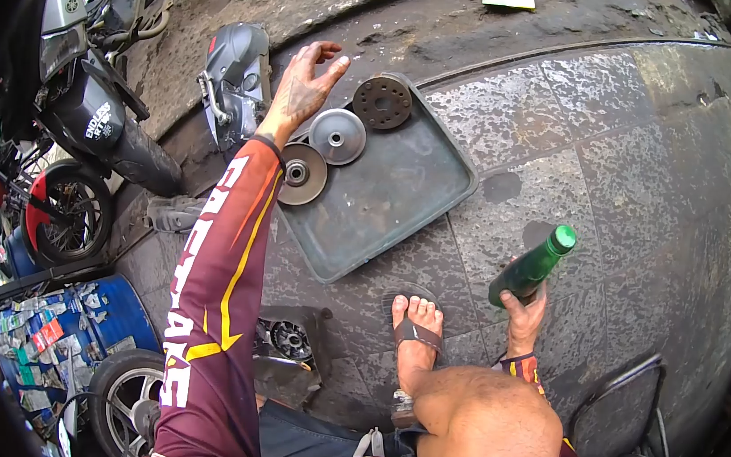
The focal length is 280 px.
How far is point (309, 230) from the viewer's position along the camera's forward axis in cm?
56.5

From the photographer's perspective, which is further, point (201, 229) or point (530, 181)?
point (530, 181)

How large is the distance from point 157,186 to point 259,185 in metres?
0.490

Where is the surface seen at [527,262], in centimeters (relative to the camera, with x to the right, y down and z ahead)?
(20.0, 4.5, 29.6)

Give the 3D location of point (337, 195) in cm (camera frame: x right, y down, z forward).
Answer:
(-5.6, -6.7, 55.0)

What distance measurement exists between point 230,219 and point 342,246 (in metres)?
0.313

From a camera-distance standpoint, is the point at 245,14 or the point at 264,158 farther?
the point at 245,14

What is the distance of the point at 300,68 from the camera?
0.954 ft

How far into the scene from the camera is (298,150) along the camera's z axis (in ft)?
1.674

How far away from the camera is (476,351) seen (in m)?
0.514

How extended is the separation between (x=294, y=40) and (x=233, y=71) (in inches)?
7.13

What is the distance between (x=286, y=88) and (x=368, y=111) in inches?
8.24

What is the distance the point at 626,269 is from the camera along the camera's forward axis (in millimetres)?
393

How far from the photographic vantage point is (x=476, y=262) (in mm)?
494

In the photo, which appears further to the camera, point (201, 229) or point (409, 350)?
point (409, 350)

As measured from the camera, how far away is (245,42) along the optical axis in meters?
0.512

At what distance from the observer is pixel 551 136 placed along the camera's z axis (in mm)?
419

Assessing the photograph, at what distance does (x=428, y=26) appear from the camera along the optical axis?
1.677ft

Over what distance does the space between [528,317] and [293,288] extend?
48.9 cm

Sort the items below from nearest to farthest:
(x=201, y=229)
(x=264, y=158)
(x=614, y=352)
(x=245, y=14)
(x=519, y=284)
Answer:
(x=201, y=229) < (x=264, y=158) < (x=519, y=284) < (x=614, y=352) < (x=245, y=14)

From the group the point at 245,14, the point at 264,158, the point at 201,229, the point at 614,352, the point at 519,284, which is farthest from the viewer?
the point at 245,14

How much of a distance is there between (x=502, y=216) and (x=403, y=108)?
0.271 meters

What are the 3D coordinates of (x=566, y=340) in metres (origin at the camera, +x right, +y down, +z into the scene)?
(0.436, 0.256, 0.451)
